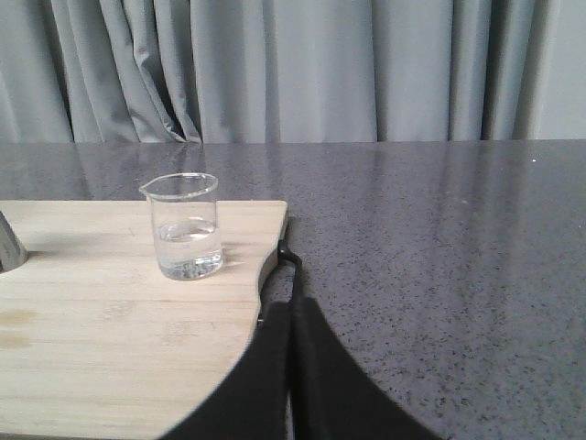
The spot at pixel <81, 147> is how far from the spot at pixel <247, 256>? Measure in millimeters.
Looks like 556 mm.

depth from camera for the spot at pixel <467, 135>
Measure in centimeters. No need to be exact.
It's about 72 cm away.

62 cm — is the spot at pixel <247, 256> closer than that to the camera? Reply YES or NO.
YES

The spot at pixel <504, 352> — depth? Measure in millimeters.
Somewhere near 252 mm.

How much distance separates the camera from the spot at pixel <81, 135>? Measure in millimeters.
About 791 mm.

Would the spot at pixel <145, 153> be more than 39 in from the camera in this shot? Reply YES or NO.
NO

